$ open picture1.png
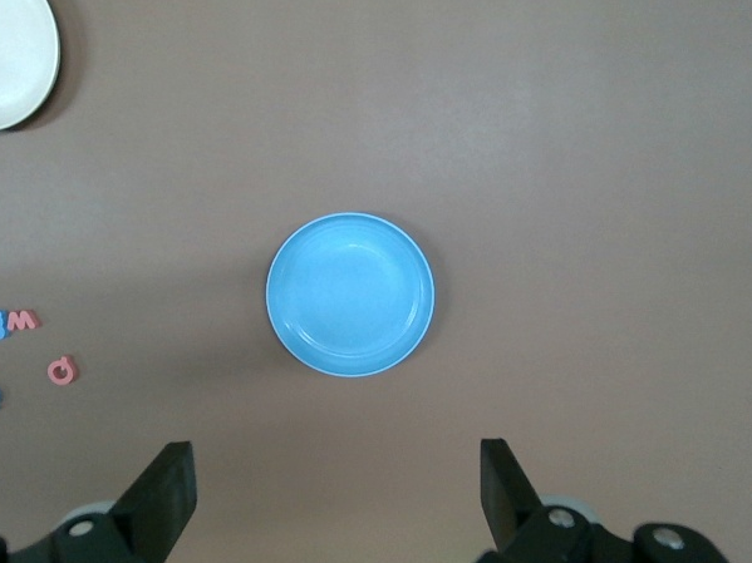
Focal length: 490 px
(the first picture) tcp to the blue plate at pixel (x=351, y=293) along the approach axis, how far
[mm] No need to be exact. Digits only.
428
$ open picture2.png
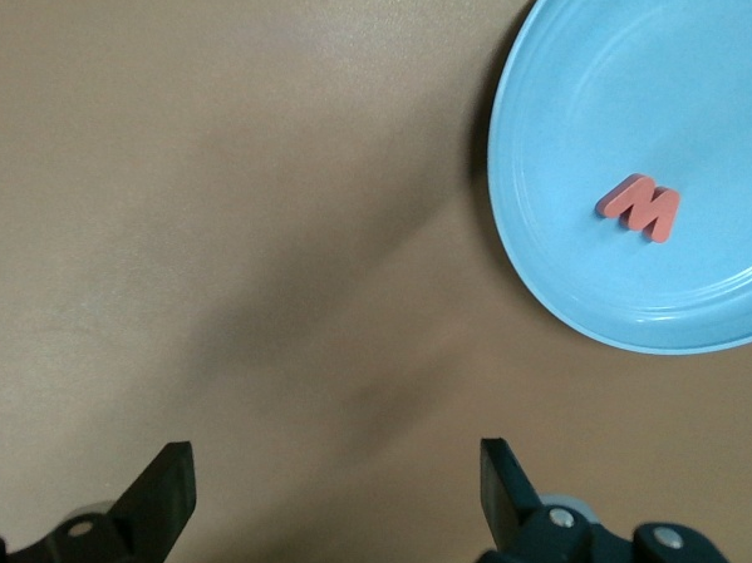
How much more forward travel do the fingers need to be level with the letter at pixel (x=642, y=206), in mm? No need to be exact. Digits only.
65
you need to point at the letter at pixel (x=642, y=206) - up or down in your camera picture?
up
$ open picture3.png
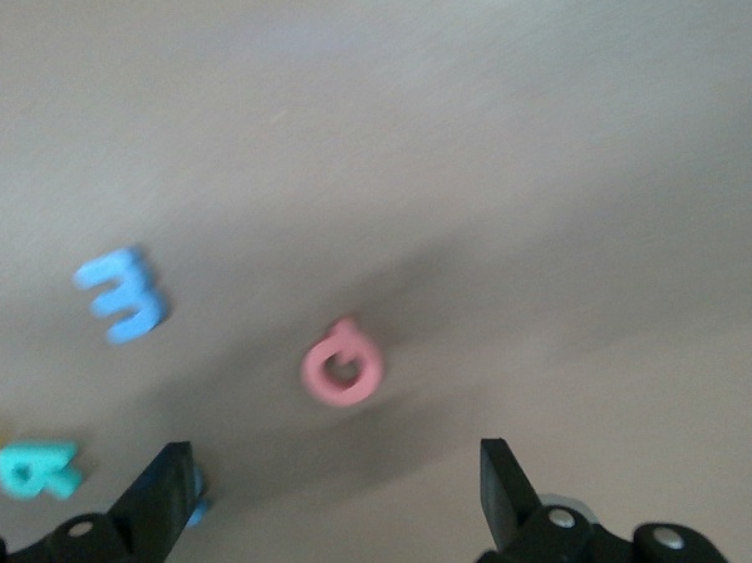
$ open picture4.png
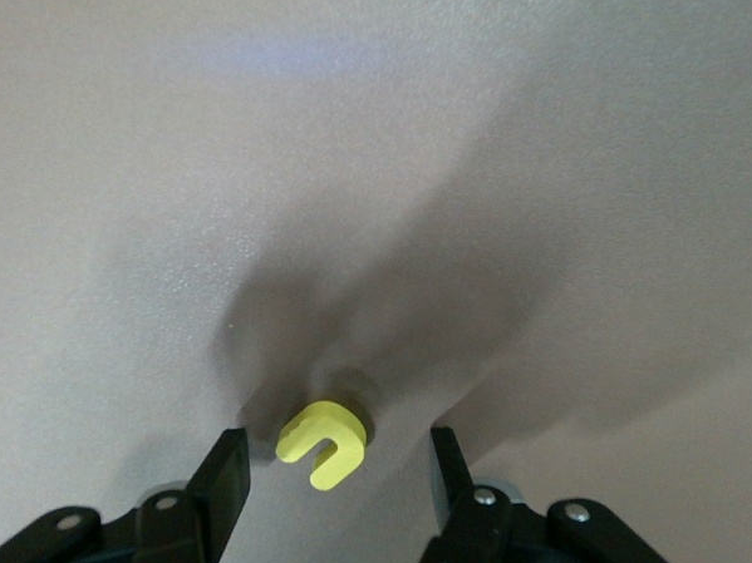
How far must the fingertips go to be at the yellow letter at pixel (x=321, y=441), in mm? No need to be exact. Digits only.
9
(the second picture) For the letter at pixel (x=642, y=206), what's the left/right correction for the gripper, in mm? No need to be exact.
right 135
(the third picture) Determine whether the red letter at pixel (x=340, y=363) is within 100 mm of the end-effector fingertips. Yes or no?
yes
